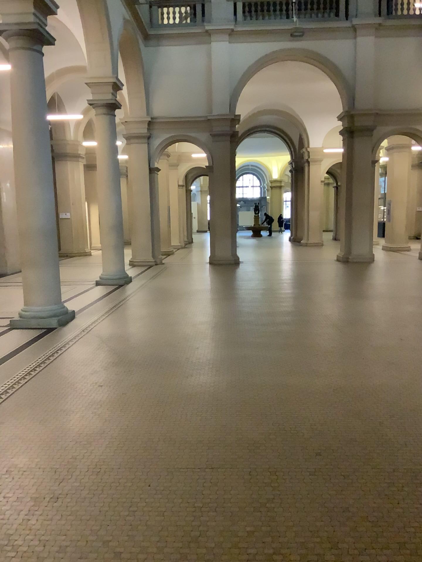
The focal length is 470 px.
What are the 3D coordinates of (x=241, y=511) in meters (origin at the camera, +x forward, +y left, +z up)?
(2.46, -0.17, -1.25)

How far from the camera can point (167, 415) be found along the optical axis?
3.70m

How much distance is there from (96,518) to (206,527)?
58 centimetres

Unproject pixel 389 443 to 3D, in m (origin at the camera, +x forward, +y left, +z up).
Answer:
(3.16, -1.21, -1.14)

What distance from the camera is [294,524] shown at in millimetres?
2355

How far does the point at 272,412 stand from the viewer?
370cm

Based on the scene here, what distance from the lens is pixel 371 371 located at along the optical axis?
15.1 ft

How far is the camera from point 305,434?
3307mm

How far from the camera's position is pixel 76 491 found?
2680 mm

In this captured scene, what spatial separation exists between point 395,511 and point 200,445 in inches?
50.4

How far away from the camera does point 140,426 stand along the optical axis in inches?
138

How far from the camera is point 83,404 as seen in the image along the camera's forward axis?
3.95 m

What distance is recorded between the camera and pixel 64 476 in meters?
2.84

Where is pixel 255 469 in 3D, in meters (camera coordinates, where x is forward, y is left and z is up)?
(2.86, -0.28, -1.20)

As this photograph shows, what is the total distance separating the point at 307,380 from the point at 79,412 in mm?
2089
